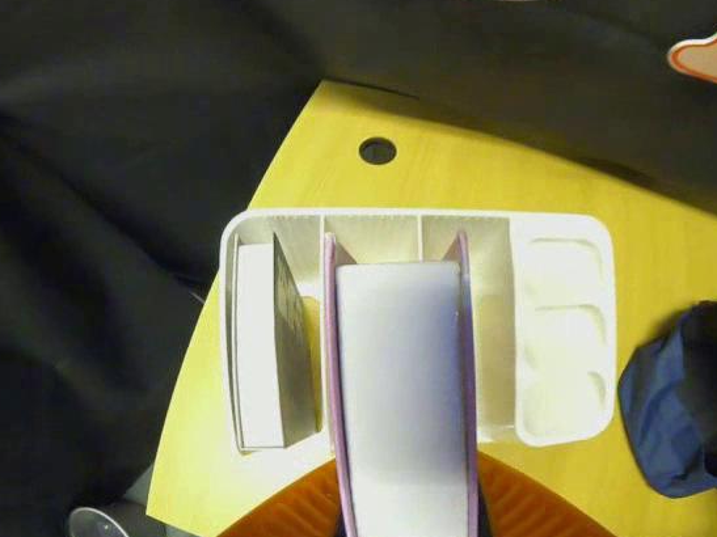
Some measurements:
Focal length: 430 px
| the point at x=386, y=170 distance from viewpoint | 56.7 cm. |
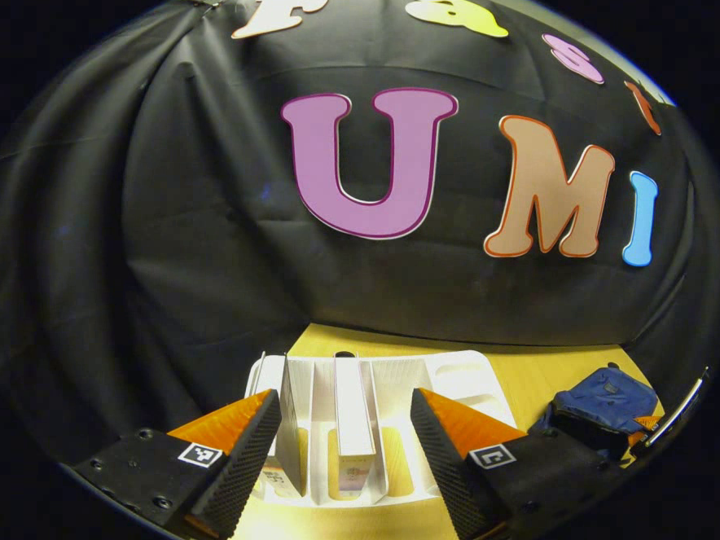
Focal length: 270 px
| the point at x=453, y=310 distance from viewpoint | 55.9 cm. |
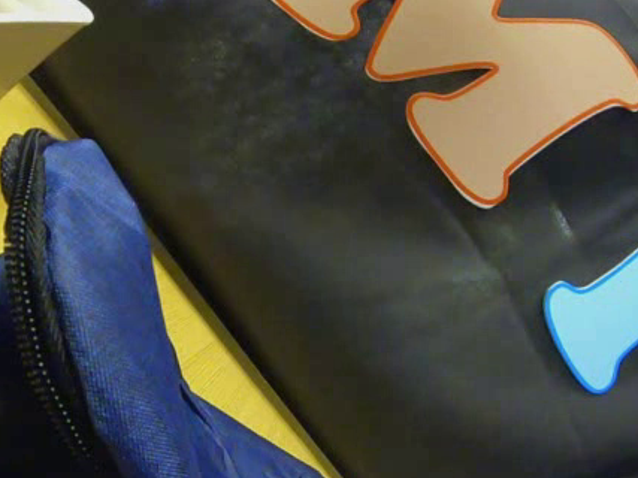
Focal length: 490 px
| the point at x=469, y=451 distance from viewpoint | 51.8 cm. |
